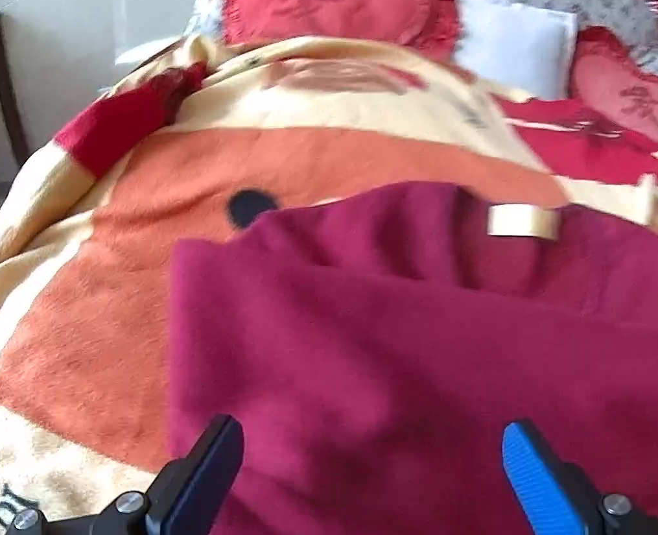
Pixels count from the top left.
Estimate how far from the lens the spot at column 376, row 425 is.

15.2 centimeters

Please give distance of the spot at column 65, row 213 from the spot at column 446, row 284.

26.6 centimeters

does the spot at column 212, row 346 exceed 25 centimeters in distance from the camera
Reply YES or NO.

NO

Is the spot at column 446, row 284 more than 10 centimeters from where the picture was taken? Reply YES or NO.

YES

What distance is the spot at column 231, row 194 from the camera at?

24.0 centimeters

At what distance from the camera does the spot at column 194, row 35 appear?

41.4 centimeters

